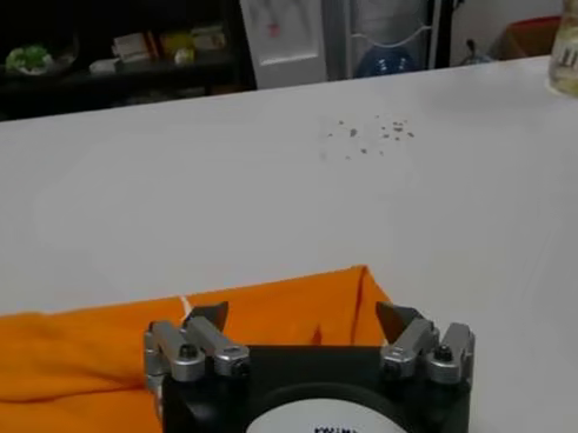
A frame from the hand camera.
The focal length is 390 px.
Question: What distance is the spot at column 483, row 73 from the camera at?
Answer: 55.4 centimeters

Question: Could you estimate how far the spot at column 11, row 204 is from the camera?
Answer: 49.9 centimeters

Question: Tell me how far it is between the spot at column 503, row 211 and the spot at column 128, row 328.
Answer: 35.5 centimeters

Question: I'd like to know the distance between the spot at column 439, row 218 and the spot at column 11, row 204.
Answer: 52.5 centimeters

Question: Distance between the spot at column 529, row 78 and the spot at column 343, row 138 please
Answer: 27.2 centimeters

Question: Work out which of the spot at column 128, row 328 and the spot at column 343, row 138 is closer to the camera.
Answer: The spot at column 128, row 328

